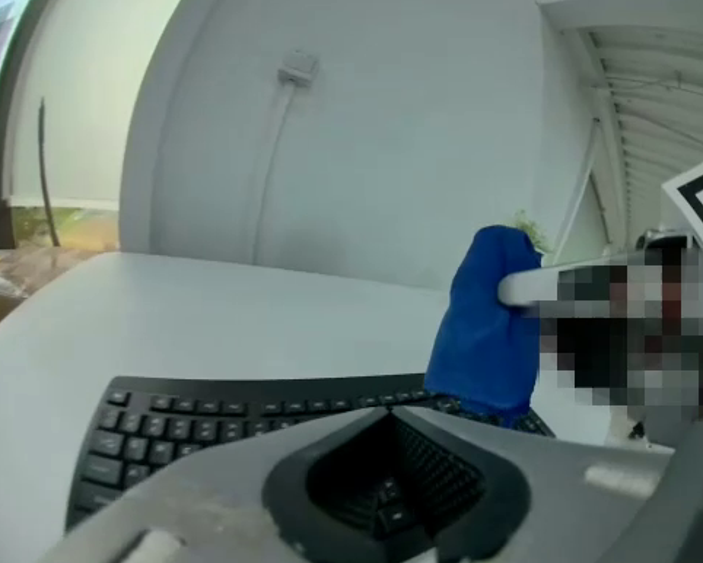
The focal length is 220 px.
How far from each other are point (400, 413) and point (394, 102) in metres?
0.759

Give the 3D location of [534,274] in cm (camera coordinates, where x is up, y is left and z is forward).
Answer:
(0.6, -11.0, 10.6)

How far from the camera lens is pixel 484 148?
711mm

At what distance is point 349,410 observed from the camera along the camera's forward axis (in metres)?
0.170

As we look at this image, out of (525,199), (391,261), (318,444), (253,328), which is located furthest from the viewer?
(525,199)

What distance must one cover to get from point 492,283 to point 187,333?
32.0cm

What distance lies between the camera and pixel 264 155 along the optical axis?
513 mm

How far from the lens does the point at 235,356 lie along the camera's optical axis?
0.226 meters

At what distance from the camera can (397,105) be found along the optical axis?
55.7 centimetres

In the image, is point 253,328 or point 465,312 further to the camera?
point 253,328

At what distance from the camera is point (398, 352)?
31.1cm

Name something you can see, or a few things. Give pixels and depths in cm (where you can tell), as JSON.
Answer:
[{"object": "keyboard", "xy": [190, 420]}, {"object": "cloth", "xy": [487, 333], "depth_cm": 12.5}]

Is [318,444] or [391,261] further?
[391,261]

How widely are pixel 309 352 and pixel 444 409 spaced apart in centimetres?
17.0

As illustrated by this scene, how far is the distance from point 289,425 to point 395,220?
685 millimetres

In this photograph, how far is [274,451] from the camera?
6.0 cm

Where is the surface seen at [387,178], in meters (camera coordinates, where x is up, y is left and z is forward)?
(0.323, -0.105, 0.649)

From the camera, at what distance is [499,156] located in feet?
2.466
